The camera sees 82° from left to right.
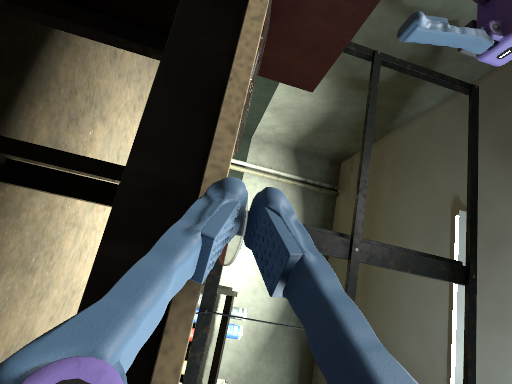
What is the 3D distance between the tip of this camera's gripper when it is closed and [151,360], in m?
0.10

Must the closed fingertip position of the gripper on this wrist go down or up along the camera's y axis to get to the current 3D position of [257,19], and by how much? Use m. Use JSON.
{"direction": "up", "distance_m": 0.108}

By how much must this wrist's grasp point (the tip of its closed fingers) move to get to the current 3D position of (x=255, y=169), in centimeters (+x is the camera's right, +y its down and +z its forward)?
(-0.2, -32.1, 394.7)

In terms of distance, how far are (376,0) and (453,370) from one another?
2222 millimetres

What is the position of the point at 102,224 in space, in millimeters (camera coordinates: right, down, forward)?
(-1134, 240, 2162)

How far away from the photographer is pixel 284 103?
10.370 ft

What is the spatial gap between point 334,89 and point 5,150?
8.604 ft

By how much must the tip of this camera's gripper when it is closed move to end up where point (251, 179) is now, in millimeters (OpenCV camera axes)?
(-57, -180, 3905)

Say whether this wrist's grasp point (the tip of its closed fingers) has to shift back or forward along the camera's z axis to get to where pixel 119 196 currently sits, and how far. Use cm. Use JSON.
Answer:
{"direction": "forward", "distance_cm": 3.8}

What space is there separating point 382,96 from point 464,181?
3.435ft

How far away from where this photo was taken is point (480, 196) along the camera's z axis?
2020 millimetres

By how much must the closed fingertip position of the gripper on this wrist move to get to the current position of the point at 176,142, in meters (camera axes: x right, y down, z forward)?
(-0.046, -0.039, 0.051)

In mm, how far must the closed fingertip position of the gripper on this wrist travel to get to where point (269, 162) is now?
4039

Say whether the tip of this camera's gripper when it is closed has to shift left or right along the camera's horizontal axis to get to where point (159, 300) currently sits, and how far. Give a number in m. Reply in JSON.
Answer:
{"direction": "left", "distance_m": 0.019}

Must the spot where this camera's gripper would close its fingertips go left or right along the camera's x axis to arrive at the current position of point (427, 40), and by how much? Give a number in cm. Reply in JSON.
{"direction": "right", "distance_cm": 18.1}

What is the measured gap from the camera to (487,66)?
7.081 ft

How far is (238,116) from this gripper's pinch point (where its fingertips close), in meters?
0.05

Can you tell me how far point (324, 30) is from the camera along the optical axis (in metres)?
0.61

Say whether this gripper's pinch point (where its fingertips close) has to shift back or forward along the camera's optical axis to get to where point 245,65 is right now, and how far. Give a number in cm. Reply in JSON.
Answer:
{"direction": "forward", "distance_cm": 2.8}

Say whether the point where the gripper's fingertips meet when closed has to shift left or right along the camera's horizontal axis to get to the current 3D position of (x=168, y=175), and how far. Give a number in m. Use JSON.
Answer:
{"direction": "left", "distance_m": 0.049}
